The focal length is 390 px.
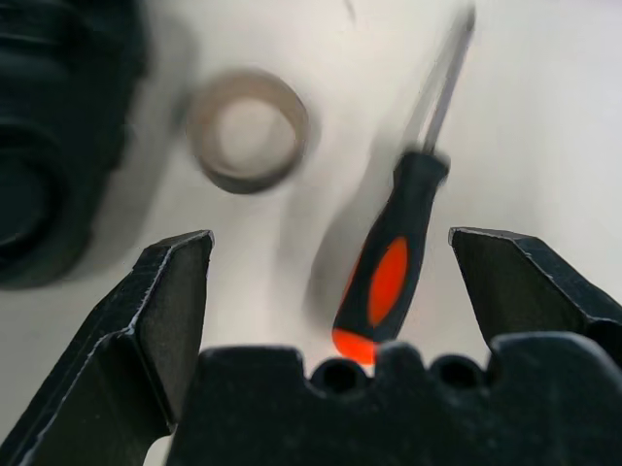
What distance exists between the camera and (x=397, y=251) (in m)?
0.152

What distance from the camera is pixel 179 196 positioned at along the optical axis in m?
0.154

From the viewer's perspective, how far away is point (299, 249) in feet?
0.510

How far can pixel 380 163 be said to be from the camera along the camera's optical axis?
0.555 ft

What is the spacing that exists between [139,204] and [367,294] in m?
0.095

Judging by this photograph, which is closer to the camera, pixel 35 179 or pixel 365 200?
pixel 35 179

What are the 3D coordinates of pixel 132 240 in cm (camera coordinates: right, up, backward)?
(-6.6, -0.3, -14.5)

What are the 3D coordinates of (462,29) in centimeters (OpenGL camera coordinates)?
(8.0, 10.4, -19.6)

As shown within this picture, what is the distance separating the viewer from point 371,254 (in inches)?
6.04

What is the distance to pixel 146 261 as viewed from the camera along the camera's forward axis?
73 mm

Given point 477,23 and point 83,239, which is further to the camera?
point 477,23

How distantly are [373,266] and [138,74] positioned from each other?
0.421 ft

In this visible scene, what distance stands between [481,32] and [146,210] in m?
0.186

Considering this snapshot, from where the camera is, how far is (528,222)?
0.165 metres

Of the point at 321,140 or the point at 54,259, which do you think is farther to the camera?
the point at 321,140

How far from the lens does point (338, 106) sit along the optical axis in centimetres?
17.6

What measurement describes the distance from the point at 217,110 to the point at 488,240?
0.408 ft

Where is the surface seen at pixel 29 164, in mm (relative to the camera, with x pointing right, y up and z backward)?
(-98, 24, -135)

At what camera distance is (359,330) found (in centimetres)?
14.4

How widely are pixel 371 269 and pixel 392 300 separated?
0.047 ft
